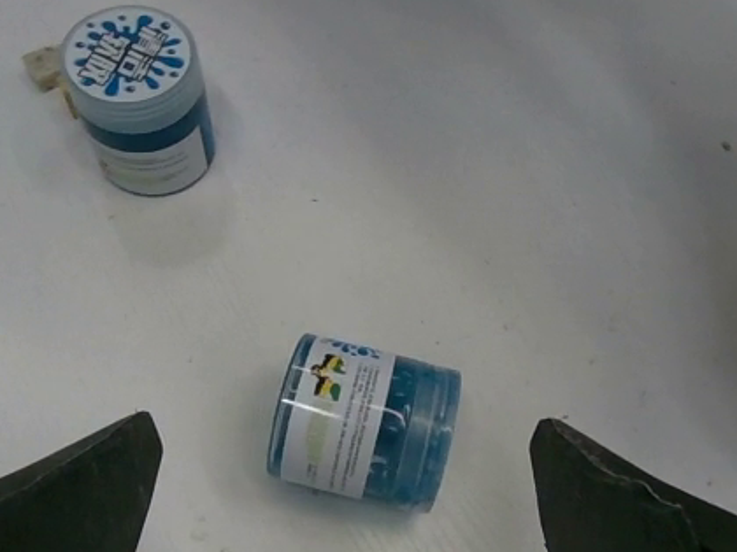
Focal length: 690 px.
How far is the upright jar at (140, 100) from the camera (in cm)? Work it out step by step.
Real span ≈ 6.0 cm
Endpoints: (82, 120), (202, 80)
Apparent span = √((202 − 82)² + (120 − 80)²) = 126 px
Distance = focal length × real span ÷ apparent span = 690 × 6.0 ÷ 126 = 32.9 cm
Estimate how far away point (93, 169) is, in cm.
37.7
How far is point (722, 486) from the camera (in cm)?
33.6
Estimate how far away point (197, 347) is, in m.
0.34
